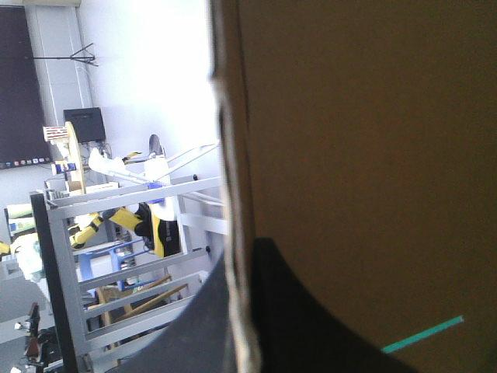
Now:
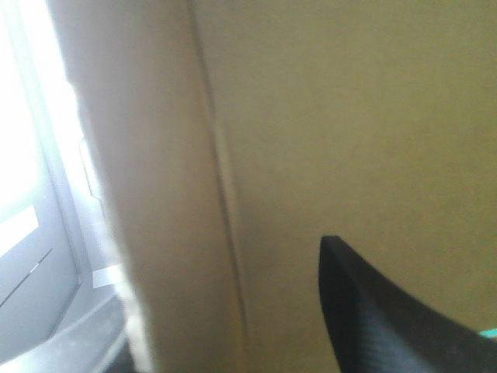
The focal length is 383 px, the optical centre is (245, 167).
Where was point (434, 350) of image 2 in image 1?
on the gripper
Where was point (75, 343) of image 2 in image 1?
on the gripper
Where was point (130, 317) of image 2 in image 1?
on the gripper
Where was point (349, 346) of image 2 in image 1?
on the gripper
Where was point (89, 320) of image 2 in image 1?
on the gripper
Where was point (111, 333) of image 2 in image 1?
on the gripper
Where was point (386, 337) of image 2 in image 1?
on the gripper
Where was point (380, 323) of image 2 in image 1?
on the gripper
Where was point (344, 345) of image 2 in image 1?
on the gripper
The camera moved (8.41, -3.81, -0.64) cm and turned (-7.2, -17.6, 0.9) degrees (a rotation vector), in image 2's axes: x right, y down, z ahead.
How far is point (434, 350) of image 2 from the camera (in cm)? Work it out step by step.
Match in image 1: it moves with the camera, so can't triangulate
Estimated depth: about 6.2 cm
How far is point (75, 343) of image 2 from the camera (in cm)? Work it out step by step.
Match in image 1: it moves with the camera, so can't triangulate
Estimated depth: about 6.7 cm
